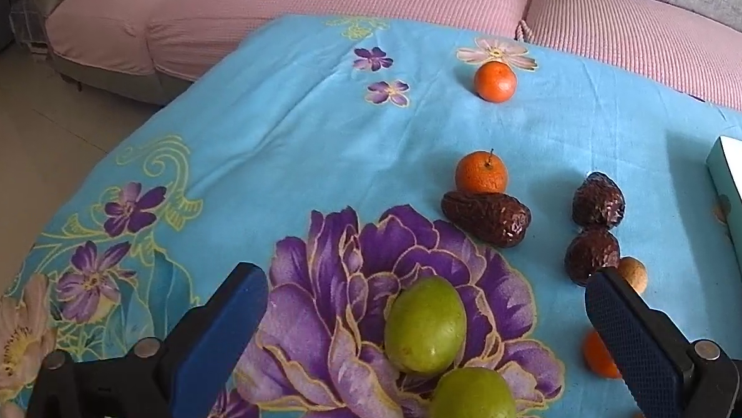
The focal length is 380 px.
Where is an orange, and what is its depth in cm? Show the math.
Position in the image: (495, 81)
Edges: (473, 81), (516, 81)
Span in pixels = 516 - 473 = 43 px
Actual span ≈ 3.8 cm
Distance from the camera = focal length · actual span / span in pixels = 380 · 3.8 / 43 = 33.6 cm
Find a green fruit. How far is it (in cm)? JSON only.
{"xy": [473, 413], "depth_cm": 12.4}
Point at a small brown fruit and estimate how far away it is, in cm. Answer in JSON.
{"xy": [633, 270], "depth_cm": 18.4}
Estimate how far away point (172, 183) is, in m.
0.23
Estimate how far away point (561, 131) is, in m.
0.31
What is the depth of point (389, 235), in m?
0.22
